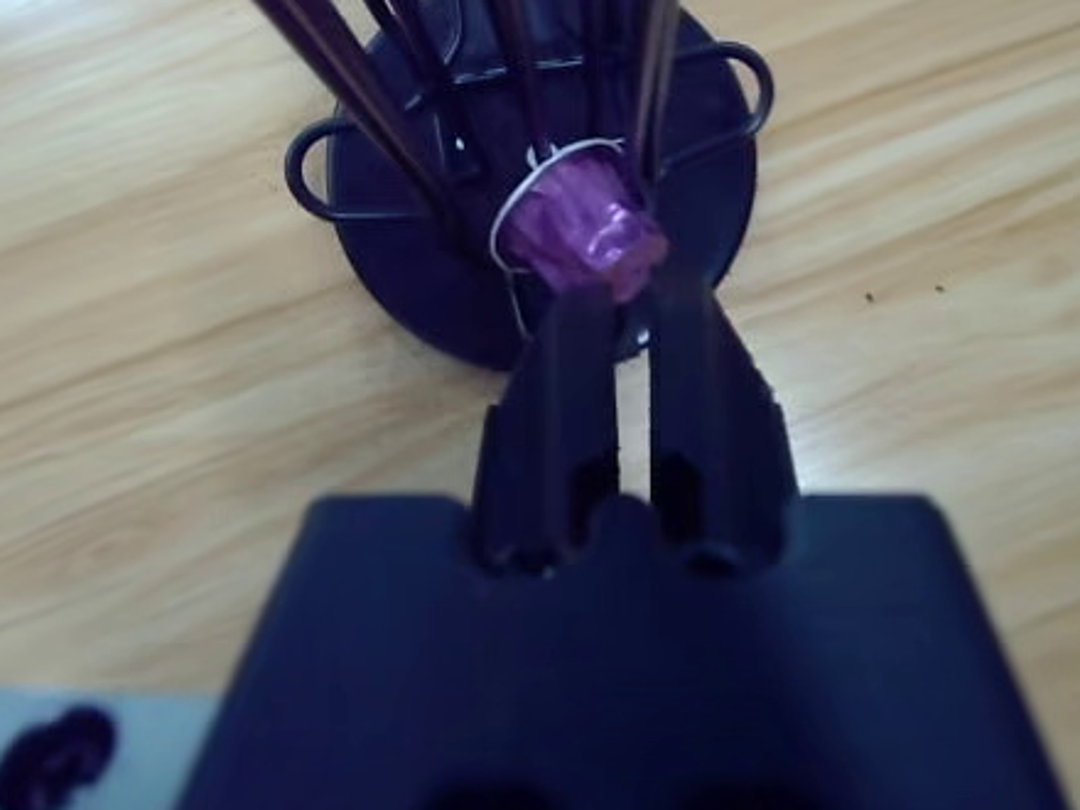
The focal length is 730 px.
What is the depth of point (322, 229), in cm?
19.3
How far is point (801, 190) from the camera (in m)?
0.197
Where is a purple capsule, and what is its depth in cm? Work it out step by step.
Location: (580, 239)
Endpoints: (512, 262), (639, 203)
Size in pixels = √((639 − 512)² + (262 − 203)²) = 140 px
True size ≈ 3.0 cm
Distance = focal length × true size / size in pixels = 730 × 3.0 / 140 = 15.6 cm
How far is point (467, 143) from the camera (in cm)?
18.6
